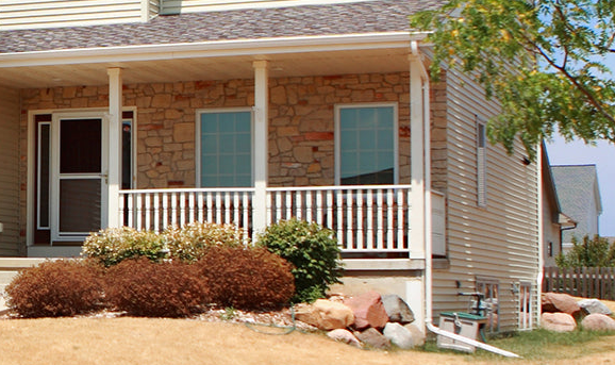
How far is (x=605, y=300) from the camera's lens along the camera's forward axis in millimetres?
28724

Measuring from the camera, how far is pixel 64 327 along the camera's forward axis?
1407 centimetres

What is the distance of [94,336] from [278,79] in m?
6.46

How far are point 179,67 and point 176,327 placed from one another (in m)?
4.97

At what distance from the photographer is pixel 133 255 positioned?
16.4 m

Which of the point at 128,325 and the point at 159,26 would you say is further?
the point at 159,26

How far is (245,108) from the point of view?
1866 cm

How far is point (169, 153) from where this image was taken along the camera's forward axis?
18.9 meters

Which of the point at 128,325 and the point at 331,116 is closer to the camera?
the point at 128,325

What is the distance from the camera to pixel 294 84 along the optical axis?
18508mm

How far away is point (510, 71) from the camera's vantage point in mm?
7814

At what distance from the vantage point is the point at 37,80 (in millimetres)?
18924

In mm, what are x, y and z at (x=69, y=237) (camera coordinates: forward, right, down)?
(19349, -3865, 900)

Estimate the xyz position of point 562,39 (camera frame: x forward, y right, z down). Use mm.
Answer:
(7329, 1521, -853)

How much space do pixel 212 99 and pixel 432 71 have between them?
11.4 m

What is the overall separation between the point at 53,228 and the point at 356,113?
5.32m

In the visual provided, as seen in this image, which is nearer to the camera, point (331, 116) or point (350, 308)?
point (350, 308)

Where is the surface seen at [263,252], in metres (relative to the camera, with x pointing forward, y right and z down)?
(15.72, -0.58, 0.92)

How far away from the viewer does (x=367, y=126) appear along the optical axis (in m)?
18.3

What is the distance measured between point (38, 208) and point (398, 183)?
601 centimetres

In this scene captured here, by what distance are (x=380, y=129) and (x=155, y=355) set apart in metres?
6.71
